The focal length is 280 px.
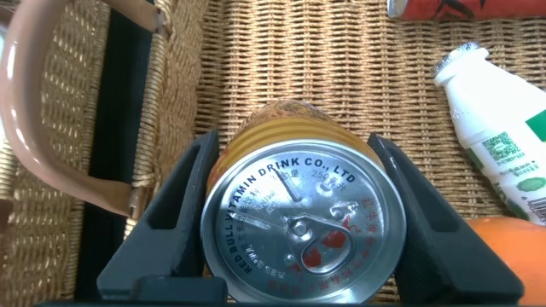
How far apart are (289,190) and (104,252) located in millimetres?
191

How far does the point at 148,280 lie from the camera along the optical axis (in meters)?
0.060

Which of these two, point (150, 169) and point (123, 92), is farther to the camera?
point (123, 92)

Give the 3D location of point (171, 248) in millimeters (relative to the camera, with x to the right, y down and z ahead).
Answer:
(-25, 23, 70)

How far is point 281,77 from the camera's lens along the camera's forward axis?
22.1 centimetres

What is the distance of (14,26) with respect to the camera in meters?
0.099

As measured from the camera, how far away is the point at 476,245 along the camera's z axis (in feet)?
0.236

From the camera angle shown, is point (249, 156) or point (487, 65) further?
point (487, 65)

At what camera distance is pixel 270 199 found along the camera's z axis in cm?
8.1

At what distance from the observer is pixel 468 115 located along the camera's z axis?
0.573ft

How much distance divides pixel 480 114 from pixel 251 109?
0.506 ft

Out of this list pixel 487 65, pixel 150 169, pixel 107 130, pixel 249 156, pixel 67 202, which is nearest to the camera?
pixel 249 156

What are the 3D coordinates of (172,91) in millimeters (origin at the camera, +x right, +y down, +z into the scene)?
(-62, -41, 175)

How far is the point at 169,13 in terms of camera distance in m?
0.168

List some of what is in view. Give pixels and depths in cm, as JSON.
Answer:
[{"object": "gold can", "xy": [300, 224], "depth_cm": 8.1}, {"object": "white bottle", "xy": [499, 141], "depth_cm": 16.5}]

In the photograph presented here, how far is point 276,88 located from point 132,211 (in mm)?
136

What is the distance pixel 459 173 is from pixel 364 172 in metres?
0.161

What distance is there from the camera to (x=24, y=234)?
0.536ft
